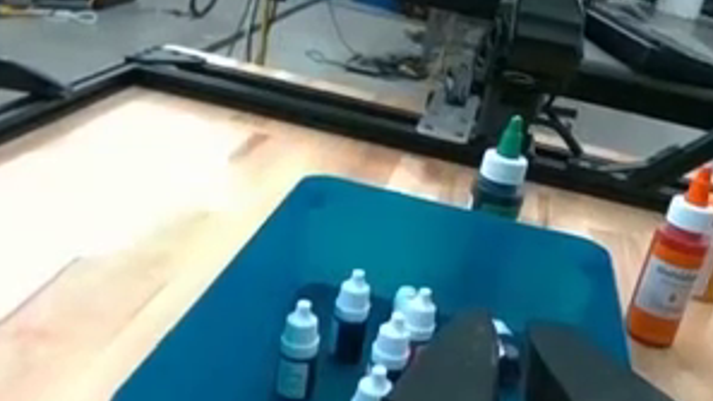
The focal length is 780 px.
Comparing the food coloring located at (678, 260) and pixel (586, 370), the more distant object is the food coloring located at (678, 260).
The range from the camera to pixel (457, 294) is 20 inches.
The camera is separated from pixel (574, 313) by 18 inches.
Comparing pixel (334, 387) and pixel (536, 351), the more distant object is pixel (334, 387).
